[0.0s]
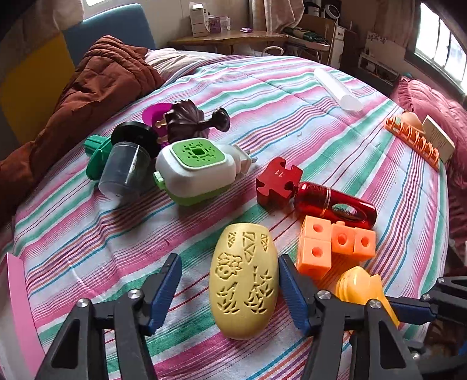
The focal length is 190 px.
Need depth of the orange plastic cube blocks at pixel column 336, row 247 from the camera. The depth is 10.8 cm.
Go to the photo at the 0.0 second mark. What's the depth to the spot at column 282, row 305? Depth: 10.4 cm.
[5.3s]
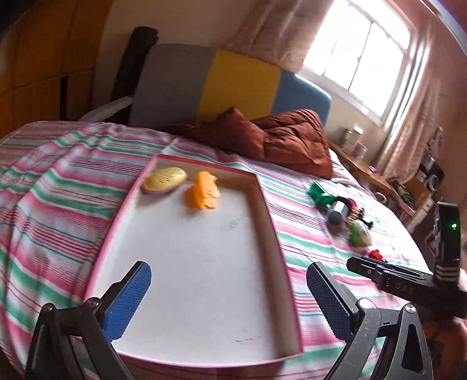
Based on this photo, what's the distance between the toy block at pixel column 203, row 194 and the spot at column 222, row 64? approx 88.7 cm
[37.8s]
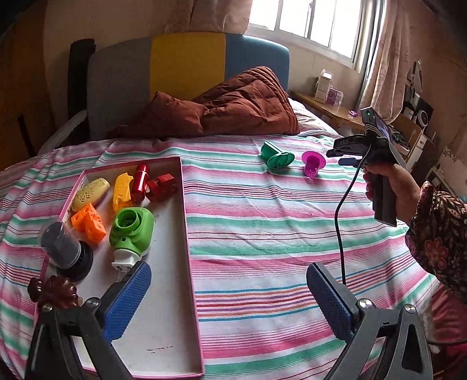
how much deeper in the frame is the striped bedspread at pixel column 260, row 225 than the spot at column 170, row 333 Depth difference is 12.4 cm.
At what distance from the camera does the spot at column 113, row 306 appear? 5.8 cm from the camera.
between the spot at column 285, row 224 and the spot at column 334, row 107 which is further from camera The spot at column 334, row 107 lies farther out.
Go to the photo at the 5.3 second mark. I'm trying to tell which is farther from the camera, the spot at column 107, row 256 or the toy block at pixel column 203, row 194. The toy block at pixel column 203, row 194, I'd say.
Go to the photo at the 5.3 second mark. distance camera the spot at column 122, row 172 It's about 28.8 cm away.
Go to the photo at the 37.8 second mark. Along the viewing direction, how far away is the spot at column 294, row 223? Maybe 26.6 cm.
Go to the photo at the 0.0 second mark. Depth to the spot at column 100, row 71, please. Approximately 27.1 cm.
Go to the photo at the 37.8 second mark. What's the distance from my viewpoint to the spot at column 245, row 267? About 20.0 cm.
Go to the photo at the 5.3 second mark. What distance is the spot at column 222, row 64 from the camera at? Depth: 83.2 cm.
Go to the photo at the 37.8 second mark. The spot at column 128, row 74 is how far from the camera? About 69.8 cm.
